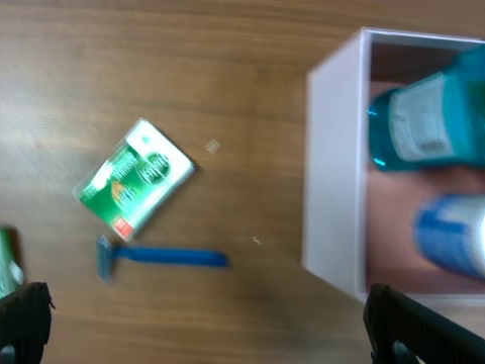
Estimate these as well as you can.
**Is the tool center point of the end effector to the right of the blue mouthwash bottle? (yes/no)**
no

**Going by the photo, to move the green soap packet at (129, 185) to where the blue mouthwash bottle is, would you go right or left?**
right

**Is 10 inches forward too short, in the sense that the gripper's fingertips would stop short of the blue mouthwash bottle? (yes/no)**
no

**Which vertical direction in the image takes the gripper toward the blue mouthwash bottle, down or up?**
up

